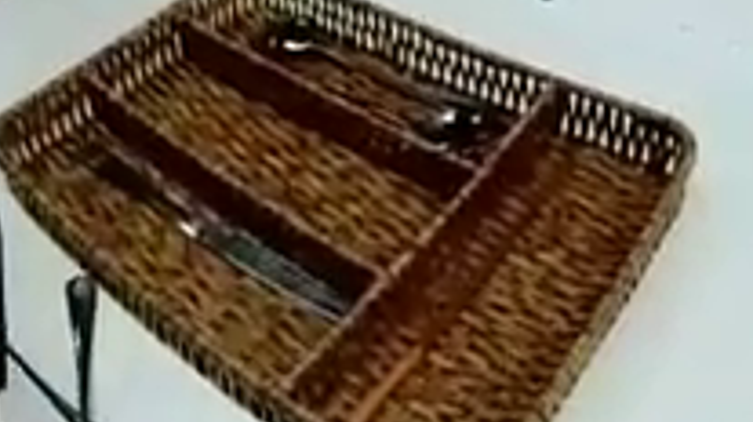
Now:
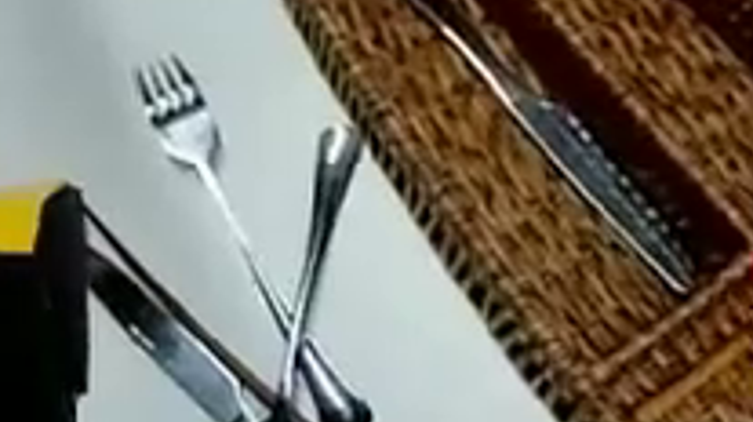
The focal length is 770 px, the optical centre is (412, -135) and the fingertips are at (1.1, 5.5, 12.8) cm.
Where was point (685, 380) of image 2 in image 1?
[377, 390]
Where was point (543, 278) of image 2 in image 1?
[250, 345]
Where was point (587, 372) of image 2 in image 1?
[300, 402]
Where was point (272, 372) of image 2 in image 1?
out of view
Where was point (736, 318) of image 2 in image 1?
[403, 337]
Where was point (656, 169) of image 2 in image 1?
[312, 251]
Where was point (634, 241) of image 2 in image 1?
[310, 304]
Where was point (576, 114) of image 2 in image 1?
[246, 228]
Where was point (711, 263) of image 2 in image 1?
[368, 304]
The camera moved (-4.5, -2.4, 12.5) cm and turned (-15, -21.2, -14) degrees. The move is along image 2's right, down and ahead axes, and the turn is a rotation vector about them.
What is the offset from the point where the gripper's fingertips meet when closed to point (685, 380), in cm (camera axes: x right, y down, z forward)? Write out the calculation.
Same point in image 1: (377, 390)
Lens distortion: too large to triangulate
Estimated depth: about 22.3 cm
Right of the camera: about 10.0 cm
Down from the camera: about 18.9 cm
From the fingertips = (right, down, depth) - fingertips = (10.0, 18.9, 22.3) - (1.1, 5.5, 12.8) = (8.9, 13.4, 9.5) cm
Would closing now pinch that exact spot? no
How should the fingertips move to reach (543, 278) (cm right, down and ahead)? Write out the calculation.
Same point in image 1: (250, 345)
Lens distortion: too large to triangulate
Estimated depth: about 26.6 cm
Right of the camera: about 5.1 cm
Down from the camera: about 16.1 cm
From the fingertips = (right, down, depth) - fingertips = (5.1, 16.1, 26.6) - (1.1, 5.5, 12.8) = (4.0, 10.6, 13.8) cm
Would closing now pinch that exact spot? no
